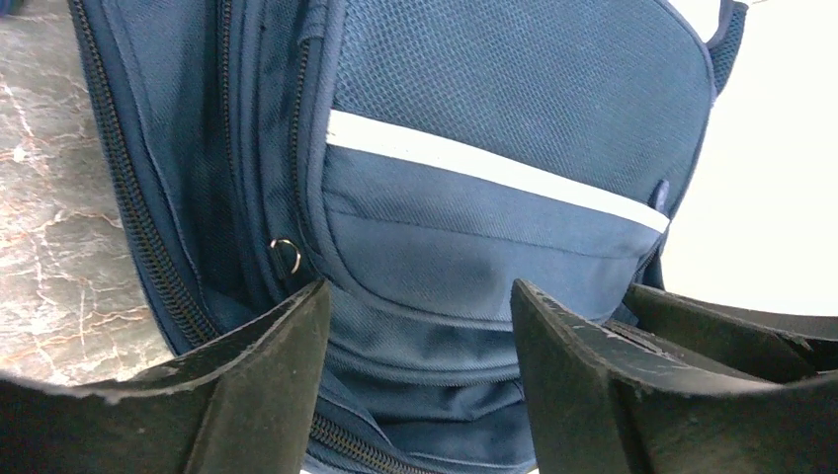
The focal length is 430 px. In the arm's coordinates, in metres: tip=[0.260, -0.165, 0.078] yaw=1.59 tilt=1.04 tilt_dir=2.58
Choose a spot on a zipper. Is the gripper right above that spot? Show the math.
Zipper: at (182, 306)
Spot straight below the gripper: (420, 291)
Offset right in the image: about -0.070 m
Offset up in the image: about 0.003 m
Image right, in the arm's axes = (cos(yaw), sin(yaw)) = (cos(1.59), sin(1.59)) = (-0.019, 1.000)
Image up, in the arm's axes = (-sin(yaw), cos(yaw)) = (-1.000, -0.019)
Move = offset right * image right + offset up * image up = -0.070 * (-0.019, 1.000) + 0.003 * (-1.000, -0.019) = (-0.002, -0.070) m
New position = tip + move = (0.260, -0.165) + (-0.002, -0.070) = (0.258, -0.235) m
Length of the move = sqrt((-0.002)^2 + (-0.070)^2) = 0.070 m
Lined up (within 0.02 m)? 0.070 >= 0.02, so no
